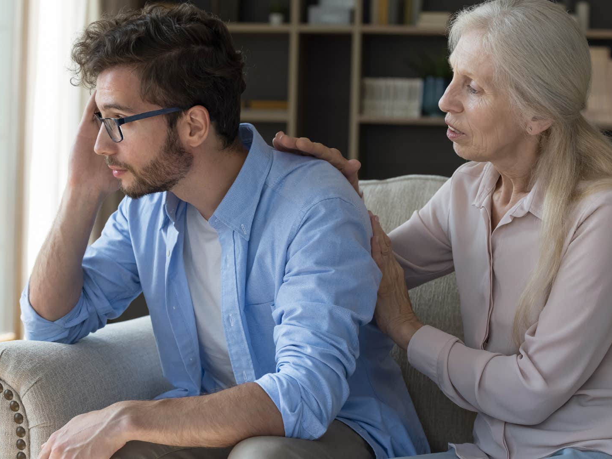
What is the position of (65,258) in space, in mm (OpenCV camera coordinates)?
(-460, 56, 1457)

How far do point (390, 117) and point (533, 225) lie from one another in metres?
3.07

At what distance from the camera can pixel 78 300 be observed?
4.85 feet

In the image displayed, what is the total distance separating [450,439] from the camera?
1626 mm

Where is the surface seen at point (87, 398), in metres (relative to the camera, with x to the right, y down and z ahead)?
(-0.39, 0.30, 1.37)

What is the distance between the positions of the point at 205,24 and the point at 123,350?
662 millimetres

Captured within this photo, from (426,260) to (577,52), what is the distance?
50cm

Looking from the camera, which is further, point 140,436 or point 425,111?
point 425,111

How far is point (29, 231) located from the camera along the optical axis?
12.2ft

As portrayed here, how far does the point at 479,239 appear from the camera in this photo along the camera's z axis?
141 centimetres

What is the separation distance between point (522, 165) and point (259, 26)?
10.5ft

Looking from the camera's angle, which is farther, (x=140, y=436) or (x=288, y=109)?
(x=288, y=109)

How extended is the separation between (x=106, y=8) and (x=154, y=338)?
109 inches

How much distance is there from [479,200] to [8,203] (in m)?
2.83

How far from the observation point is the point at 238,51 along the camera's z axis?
157 cm

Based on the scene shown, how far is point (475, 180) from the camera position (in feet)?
4.95

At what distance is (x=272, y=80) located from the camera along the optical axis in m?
4.71

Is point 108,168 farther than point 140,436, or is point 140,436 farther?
point 108,168

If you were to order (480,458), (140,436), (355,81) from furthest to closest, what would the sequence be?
(355,81) → (480,458) → (140,436)

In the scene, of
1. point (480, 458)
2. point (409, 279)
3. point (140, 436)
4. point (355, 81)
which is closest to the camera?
point (140, 436)

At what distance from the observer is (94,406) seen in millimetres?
1382

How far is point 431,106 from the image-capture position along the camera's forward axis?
4.33 metres

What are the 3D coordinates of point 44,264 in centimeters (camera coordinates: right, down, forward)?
(-50, 7, 146)
